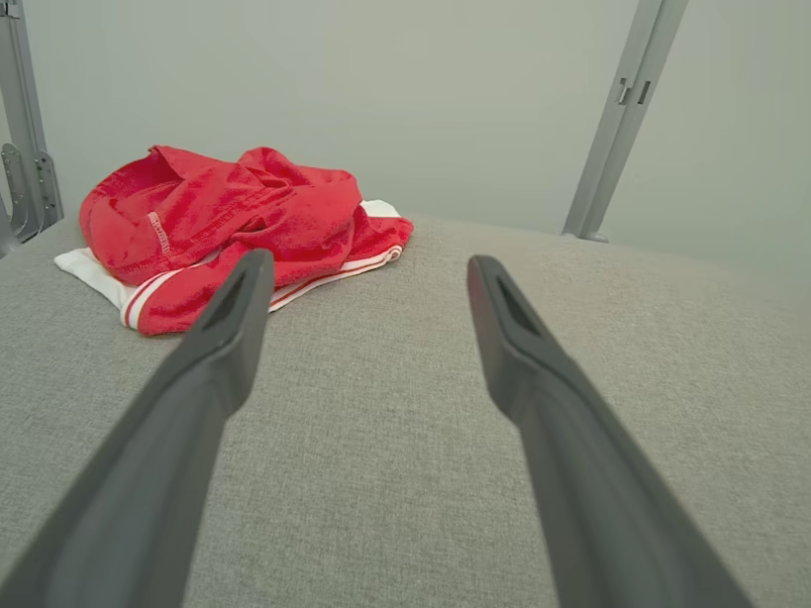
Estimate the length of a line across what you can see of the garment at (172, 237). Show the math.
Real span: about 24.1 cm
Edges: (56, 264), (359, 196)
Apparent span = sqrt((359 - 56)^2 + (264 - 196)^2) = 311 px
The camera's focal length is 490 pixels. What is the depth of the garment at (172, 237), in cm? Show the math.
Distance from the camera = focal length * real span / apparent span = 490 * 24.1 / 311 = 38.0 cm
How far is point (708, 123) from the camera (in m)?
0.708
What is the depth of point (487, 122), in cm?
74.5
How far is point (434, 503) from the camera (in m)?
0.228
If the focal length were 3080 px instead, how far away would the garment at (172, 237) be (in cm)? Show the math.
Distance from the camera = focal length * real span / apparent span = 3080 * 24.1 / 311 = 238.7 cm
